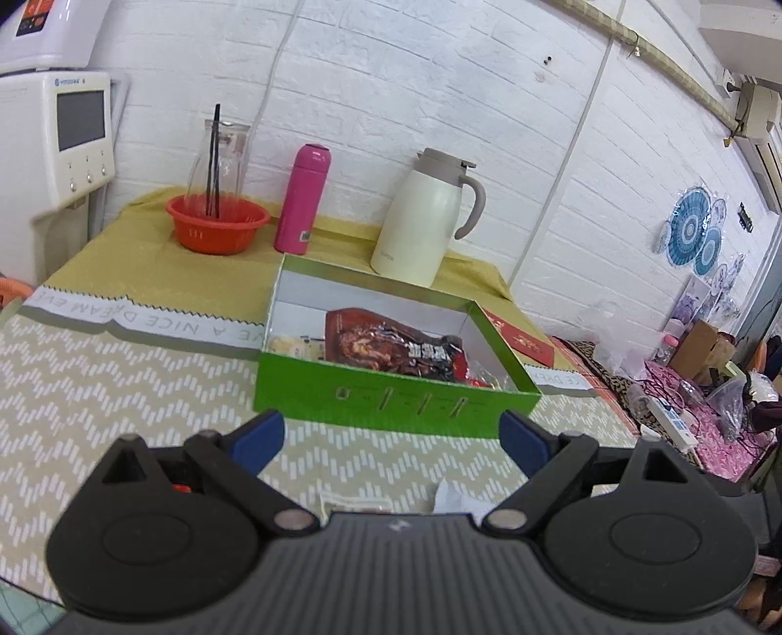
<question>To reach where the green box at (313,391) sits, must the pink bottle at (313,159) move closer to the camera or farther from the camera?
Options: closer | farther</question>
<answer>closer</answer>
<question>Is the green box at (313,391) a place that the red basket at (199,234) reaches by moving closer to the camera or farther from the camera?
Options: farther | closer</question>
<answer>closer</answer>
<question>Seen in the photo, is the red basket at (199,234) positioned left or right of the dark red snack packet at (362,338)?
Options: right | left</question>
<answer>left</answer>
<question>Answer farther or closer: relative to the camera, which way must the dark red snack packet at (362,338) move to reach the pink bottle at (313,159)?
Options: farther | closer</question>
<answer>farther</answer>
